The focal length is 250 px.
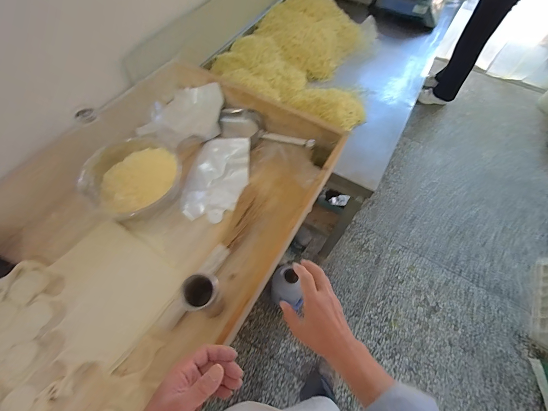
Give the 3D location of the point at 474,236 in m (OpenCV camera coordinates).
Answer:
(1.289, 0.201, 1.640)

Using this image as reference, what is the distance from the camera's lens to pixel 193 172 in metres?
0.758

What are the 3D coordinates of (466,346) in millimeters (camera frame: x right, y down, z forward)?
(1027, 751, 1356)

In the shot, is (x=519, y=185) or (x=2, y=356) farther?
(x=519, y=185)

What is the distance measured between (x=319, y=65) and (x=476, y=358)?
5.468 ft

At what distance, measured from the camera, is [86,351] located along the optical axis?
0.552 meters

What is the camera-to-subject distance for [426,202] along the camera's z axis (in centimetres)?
174.5

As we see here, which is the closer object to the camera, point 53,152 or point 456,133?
point 53,152

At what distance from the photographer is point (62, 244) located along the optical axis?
2.126 ft

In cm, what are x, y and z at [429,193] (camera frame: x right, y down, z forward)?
(109.5, -8.6, 179.0)

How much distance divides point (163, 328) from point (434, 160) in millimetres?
2119

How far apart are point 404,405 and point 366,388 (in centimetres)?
4.5

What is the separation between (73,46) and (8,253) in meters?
0.520

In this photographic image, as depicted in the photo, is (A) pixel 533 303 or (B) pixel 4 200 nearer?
(B) pixel 4 200

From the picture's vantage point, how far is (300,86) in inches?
40.57

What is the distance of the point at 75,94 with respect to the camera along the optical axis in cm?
62.9

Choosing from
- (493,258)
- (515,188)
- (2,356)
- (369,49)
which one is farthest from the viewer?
(515,188)

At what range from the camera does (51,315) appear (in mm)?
576

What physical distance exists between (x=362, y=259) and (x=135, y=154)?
128.2 cm

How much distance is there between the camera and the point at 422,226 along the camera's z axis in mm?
1657

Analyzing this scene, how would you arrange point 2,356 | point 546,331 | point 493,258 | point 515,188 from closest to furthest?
point 2,356
point 546,331
point 493,258
point 515,188

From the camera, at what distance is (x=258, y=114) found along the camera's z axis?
85.0cm

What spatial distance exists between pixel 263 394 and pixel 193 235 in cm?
96.3
